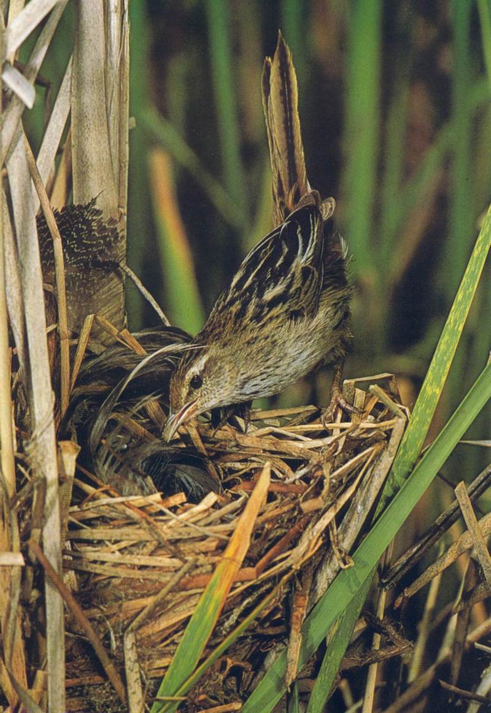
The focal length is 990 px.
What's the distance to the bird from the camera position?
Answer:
318 mm
